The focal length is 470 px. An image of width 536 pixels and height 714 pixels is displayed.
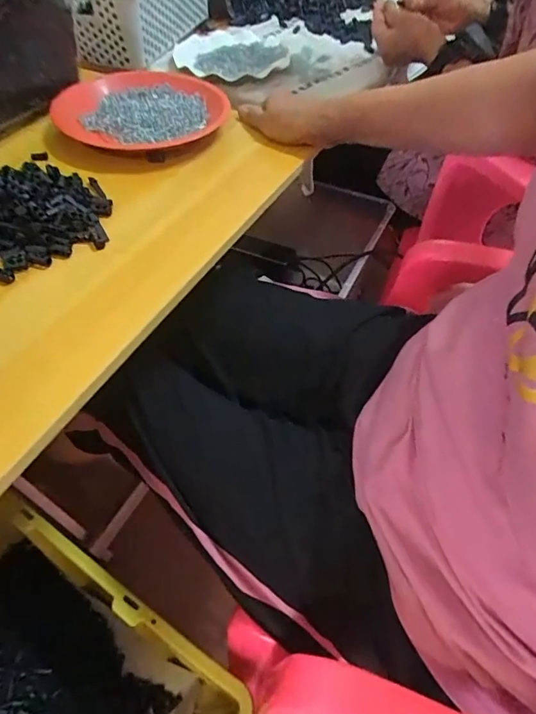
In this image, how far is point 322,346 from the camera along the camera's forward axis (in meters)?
0.504

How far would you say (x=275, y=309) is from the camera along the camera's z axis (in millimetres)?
533

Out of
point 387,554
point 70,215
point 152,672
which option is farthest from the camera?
point 152,672

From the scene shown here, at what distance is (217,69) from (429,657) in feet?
2.597

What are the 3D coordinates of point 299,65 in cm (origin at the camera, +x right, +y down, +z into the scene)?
(5.0, -46.5, 75.1)

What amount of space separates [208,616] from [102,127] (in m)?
0.696

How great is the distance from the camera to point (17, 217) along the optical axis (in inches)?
15.87

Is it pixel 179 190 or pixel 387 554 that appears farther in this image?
pixel 179 190

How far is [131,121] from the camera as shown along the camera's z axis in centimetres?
54.9

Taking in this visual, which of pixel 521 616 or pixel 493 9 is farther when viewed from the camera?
pixel 493 9

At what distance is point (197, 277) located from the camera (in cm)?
40.4

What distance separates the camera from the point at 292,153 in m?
0.535

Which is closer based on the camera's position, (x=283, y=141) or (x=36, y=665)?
(x=283, y=141)

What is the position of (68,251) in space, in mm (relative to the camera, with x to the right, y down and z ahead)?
(-175, -92, 412)

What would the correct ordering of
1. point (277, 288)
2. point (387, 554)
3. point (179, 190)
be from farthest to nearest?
point (277, 288) > point (179, 190) > point (387, 554)

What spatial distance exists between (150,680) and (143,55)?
941mm

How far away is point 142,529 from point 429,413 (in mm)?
571

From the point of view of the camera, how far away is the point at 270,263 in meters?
0.820

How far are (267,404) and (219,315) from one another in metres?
0.112

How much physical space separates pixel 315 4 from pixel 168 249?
798 millimetres

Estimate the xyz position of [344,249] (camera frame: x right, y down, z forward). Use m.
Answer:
(0.140, -0.196, 0.859)

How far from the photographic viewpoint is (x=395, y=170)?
29.78 inches

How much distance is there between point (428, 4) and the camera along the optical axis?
70.8 cm
